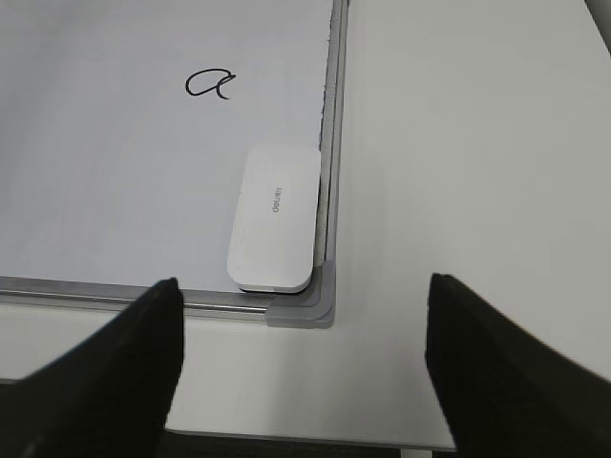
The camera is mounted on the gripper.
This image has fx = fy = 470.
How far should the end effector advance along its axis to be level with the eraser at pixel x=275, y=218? 21.9 centimeters
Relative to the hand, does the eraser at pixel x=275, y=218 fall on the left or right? left
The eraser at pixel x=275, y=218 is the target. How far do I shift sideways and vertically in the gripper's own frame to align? left 1.7 centimeters / down 7.8 centimeters
